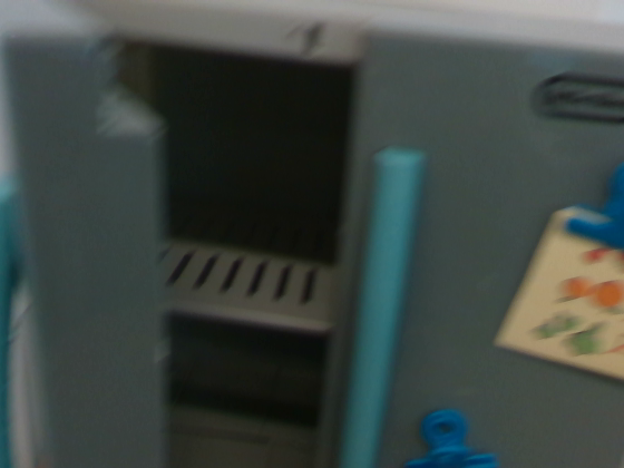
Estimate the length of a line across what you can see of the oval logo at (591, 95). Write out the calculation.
Real span ≈ 1.8 cm
Opposite edges: (589, 119), (593, 76)
Span in the image = √((593 − 589)² + (119 − 76)²) = 43 px
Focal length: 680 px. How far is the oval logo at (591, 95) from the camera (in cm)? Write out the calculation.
Distance = focal length × real span ÷ span in the image = 680 × 1.8 ÷ 43 = 28.5 cm
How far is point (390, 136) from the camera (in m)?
0.306
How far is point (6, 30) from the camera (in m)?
0.195
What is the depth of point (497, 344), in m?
0.344
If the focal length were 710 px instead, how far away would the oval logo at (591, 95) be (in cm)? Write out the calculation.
Distance = focal length × real span ÷ span in the image = 710 × 1.8 ÷ 43 = 29.7 cm
